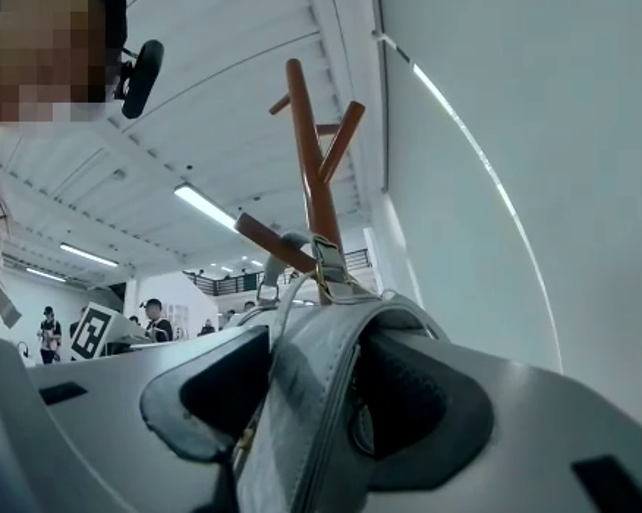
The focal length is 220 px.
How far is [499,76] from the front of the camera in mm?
334

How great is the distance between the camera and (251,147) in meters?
1.887

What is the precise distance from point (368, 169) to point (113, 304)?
25.232 ft

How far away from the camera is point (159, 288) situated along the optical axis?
15.733 feet

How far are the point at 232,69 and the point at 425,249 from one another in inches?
74.03

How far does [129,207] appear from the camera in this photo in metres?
2.323

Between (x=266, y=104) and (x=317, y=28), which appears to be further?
(x=266, y=104)

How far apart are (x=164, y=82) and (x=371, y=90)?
1483 millimetres

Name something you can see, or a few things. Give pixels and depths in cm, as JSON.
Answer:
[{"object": "rack", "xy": [310, 166], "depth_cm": 24.5}]

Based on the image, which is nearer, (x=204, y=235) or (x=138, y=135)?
(x=138, y=135)

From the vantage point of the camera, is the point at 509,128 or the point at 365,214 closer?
the point at 509,128

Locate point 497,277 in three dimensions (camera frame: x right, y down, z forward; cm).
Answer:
(60.6, 9.3, 66.1)

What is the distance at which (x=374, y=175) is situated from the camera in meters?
2.199

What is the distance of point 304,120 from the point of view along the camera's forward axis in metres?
0.267

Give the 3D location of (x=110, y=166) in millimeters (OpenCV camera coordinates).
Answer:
(-2167, -837, 1605)

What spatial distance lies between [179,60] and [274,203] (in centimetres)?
207.3

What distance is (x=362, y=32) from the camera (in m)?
0.841

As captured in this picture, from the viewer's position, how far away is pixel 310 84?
137.2 cm
